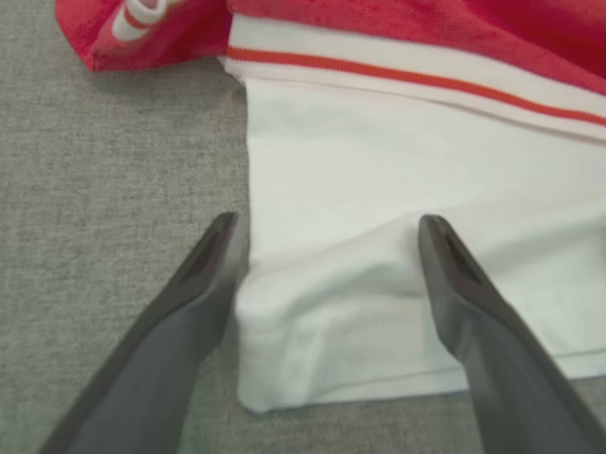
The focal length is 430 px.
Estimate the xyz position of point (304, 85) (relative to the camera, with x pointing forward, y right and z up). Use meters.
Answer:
(0.126, 0.001, 0.042)

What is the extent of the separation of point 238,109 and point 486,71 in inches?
3.05

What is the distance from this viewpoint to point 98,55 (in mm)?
118

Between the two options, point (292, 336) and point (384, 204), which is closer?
point (292, 336)

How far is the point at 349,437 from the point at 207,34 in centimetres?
11.4

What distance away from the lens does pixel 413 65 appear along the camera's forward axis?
128 millimetres

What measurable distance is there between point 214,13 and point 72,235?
72mm

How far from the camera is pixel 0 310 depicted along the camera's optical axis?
0.321 feet

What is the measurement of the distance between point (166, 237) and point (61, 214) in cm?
2.8

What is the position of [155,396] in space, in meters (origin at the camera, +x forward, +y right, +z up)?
(0.068, -0.023, -0.026)

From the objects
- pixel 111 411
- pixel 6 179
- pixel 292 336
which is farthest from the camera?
pixel 6 179

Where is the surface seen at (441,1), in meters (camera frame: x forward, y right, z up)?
(0.124, 0.042, 0.069)

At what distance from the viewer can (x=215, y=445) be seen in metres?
0.089

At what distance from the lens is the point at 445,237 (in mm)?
95

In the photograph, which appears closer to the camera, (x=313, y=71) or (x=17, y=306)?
(x=17, y=306)

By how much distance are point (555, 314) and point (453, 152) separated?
0.050 meters

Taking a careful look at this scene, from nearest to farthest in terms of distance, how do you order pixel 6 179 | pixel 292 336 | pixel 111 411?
pixel 111 411
pixel 292 336
pixel 6 179

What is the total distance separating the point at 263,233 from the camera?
111 mm

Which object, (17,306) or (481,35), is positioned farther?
(481,35)

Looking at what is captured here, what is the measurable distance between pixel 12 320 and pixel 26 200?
0.104ft

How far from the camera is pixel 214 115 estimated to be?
0.426ft

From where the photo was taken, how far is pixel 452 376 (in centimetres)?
9.8

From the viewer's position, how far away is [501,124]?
0.407ft
